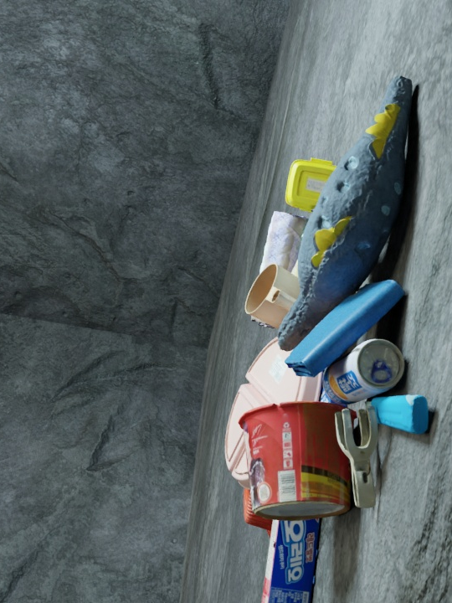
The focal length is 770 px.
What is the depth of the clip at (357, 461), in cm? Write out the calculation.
Edges: (355, 403), (361, 508)
Actual span ≈ 10.8 cm
Span in the image = √((361 − 355)² + (508 − 403)²) = 105 px
Distance = focal length × actual span / span in the image = 770 × 10.8 / 105 = 79.2 cm
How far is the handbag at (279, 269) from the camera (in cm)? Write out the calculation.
Edges: (298, 216), (262, 325)
Actual span ≈ 19.6 cm
Span in the image = √((298 − 262)² + (325 − 216)²) = 115 px
Distance = focal length × actual span / span in the image = 770 × 19.6 / 115 = 131.2 cm
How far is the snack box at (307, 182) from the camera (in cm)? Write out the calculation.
Edges: (318, 158), (292, 207)
Actual span ≈ 8.6 cm
Span in the image = √((318 − 292)² + (207 − 158)²) = 55 px
Distance = focal length × actual span / span in the image = 770 × 8.6 / 55 = 120.4 cm
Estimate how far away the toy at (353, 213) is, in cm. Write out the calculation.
Edges: (412, 85), (280, 348)
Actual span ≈ 33.8 cm
Span in the image = √((412 − 280)² + (348 − 85)²) = 294 px
Distance = focal length × actual span / span in the image = 770 × 33.8 / 294 = 88.5 cm
